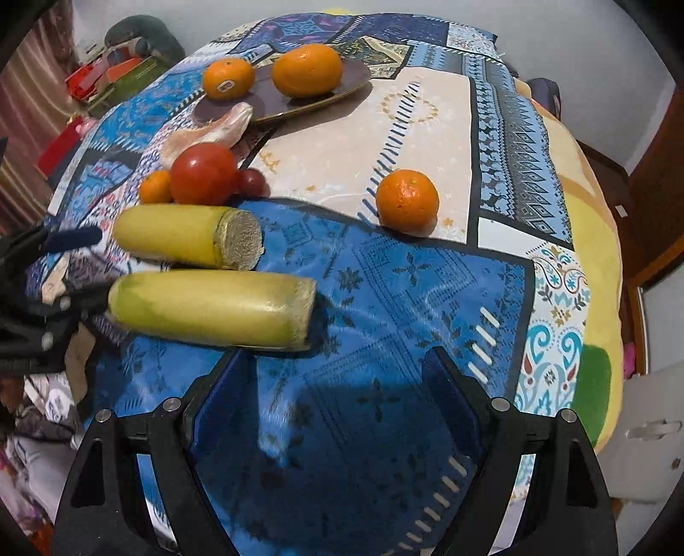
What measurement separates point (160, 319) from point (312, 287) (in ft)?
0.24

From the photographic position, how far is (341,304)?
0.13m

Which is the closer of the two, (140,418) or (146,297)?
(140,418)

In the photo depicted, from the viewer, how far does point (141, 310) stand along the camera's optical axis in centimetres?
10.3

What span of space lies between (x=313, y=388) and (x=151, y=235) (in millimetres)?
125

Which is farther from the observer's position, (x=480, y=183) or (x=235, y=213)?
(x=480, y=183)

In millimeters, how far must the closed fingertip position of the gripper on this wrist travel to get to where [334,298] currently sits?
29

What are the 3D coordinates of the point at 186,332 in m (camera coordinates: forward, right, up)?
(0.106, -0.067, -0.022)

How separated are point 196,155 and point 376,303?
0.14m

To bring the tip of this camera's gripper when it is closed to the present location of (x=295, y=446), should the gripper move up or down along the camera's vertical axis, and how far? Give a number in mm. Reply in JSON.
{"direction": "down", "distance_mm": 34}

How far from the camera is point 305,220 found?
153 mm

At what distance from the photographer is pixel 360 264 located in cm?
14.1

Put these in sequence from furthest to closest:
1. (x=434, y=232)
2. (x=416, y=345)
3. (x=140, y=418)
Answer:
(x=434, y=232) > (x=416, y=345) > (x=140, y=418)

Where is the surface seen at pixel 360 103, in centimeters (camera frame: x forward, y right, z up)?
(20.3, 2.4, 16.7)

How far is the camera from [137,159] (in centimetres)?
22.5

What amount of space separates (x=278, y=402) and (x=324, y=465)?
0.117 feet

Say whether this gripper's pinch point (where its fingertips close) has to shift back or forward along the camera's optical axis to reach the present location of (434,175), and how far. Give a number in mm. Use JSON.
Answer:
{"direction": "forward", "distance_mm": 33}

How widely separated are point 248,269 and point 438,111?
0.706 ft

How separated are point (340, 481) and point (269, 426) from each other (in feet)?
0.13

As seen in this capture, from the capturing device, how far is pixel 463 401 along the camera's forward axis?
0.235 ft

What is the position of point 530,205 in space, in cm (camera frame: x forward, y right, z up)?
(14.4, 14.0, 5.5)

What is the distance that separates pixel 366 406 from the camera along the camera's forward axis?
0.11 m

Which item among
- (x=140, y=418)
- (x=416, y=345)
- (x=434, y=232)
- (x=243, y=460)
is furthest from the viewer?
(x=434, y=232)

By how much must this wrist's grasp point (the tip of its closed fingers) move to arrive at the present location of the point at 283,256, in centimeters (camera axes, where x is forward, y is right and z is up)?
(1.5, -2.9, 5.1)

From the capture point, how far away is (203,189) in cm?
13.8

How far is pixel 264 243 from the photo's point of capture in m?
0.15

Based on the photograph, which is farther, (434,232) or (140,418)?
(434,232)
